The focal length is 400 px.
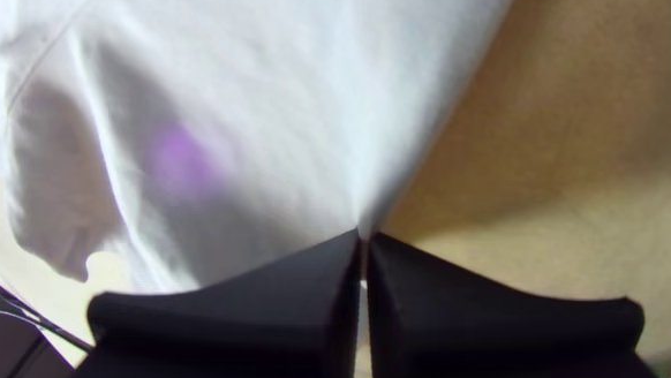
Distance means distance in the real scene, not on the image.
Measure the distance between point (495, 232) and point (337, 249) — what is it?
47 millimetres

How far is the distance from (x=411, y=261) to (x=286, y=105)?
5.3 cm

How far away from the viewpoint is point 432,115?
3.53 inches

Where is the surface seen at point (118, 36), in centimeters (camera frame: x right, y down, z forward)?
(-6.7, -4.4, 10.1)

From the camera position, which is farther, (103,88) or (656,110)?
(103,88)

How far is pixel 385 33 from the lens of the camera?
8.4 centimetres

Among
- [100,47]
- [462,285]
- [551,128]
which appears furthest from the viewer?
[100,47]

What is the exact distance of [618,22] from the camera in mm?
63

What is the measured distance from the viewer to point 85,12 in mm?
99

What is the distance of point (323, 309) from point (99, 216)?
0.459 feet

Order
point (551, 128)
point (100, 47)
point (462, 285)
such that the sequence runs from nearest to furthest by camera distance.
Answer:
point (462, 285) < point (551, 128) < point (100, 47)

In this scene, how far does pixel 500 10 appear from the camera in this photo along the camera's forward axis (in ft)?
0.230

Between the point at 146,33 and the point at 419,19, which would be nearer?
the point at 419,19

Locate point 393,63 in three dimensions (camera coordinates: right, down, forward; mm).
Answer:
(13, -28, 87)

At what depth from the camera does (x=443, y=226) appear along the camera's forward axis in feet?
0.357

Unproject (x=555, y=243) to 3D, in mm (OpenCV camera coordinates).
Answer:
(63, 18, 102)

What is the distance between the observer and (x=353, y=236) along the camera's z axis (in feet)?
0.334

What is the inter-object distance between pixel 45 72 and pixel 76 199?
0.055m

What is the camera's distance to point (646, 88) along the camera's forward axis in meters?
0.069

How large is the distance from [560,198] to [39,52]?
0.587ft

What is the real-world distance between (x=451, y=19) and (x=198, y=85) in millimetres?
71

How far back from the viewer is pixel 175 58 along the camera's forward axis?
102mm

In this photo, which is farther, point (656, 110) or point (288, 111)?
point (288, 111)
